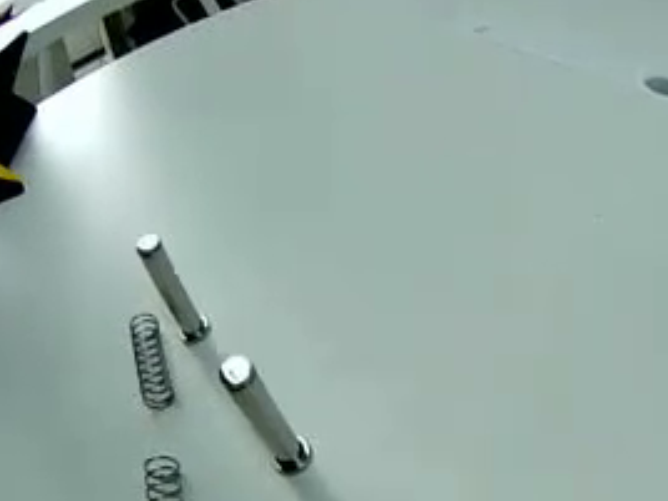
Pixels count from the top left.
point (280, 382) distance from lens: 224 millimeters.
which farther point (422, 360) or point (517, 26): Point (517, 26).
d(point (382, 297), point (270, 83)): 314 millimeters.
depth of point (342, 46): 536 millimeters.
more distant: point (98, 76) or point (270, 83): Point (98, 76).
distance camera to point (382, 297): 248 millimeters.
